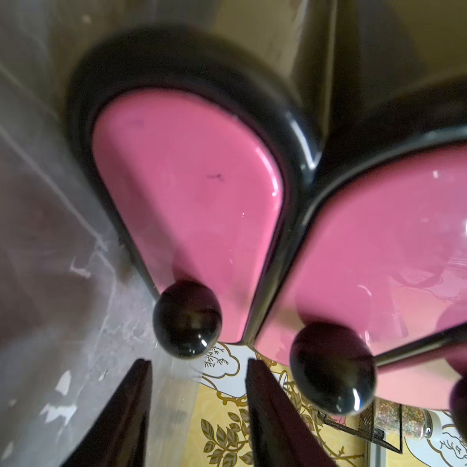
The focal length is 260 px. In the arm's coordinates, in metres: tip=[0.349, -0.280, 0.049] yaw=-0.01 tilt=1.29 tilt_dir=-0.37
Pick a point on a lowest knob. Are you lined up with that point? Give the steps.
Lowest knob: pixel (186, 318)
Where the gripper would land if it went straight down: (93, 337)
Error right in the picture ≈ 0.016 m
Error up in the picture ≈ 0.004 m
Picture right, in the arm's axes = (cos(yaw), sin(yaw)) = (cos(-0.01), sin(-0.01)) = (1.000, -0.010)
Picture up, in the arm's axes = (-sin(yaw), cos(yaw)) = (0.010, 1.000)
Move = error right · picture right + error up · picture up = 0.016 · (1.000, -0.010) + 0.004 · (0.010, 1.000) = (0.016, 0.004) m
New position = tip + move = (0.349, -0.280) + (0.016, 0.004) = (0.365, -0.276) m
Distance to move = √(0.016² + 0.004²) = 0.016 m
Lined up (within 0.02 m)? 0.016 < 0.02, so yes
